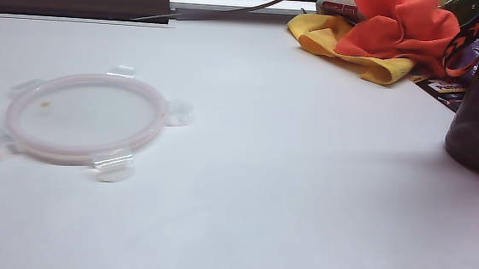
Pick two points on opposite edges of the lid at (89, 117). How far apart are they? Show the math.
Physical span ≈ 15.5 cm
Edges: (9, 131), (166, 105)
Span in pixels = √((166 - 9)² + (131 - 105)²) = 159 px
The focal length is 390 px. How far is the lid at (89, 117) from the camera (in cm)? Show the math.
Depth = focal length × physical span / span in pixels = 390 × 15.5 / 159 = 38.0 cm
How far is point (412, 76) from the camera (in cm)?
56.5
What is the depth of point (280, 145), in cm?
39.2
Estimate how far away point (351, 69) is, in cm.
57.2
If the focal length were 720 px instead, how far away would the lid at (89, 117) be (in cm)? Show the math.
Depth = focal length × physical span / span in pixels = 720 × 15.5 / 159 = 70.2 cm
